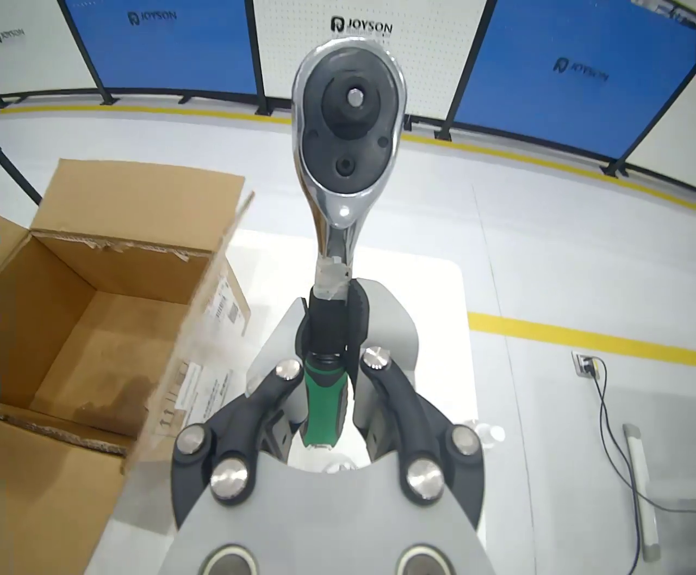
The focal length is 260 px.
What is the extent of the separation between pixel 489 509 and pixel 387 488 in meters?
1.073

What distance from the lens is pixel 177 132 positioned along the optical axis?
1.845m

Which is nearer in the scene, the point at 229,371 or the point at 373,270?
the point at 229,371

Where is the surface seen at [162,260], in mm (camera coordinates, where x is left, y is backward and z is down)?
(241, -352, -43)

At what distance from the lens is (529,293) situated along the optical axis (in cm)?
125.1

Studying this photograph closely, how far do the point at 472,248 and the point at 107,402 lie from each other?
1.520 meters

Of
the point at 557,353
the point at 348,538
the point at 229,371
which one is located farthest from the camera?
the point at 557,353

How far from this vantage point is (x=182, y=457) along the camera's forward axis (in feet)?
0.217

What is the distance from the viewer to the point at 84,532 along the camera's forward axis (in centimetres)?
18.0

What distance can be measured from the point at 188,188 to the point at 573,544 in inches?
55.01

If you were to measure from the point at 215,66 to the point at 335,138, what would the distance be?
8.529ft

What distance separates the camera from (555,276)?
4.351ft

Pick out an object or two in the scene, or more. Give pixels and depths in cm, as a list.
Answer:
- ratchet wrench [349,126]: 7.9 cm

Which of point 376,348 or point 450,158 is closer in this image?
point 376,348

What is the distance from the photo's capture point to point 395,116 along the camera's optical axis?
0.260 feet

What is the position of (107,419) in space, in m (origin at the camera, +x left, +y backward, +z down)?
(0.327, -0.358, 0.178)

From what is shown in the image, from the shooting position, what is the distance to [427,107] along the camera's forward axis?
194.8cm

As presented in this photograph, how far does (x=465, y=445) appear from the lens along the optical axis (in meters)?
0.065
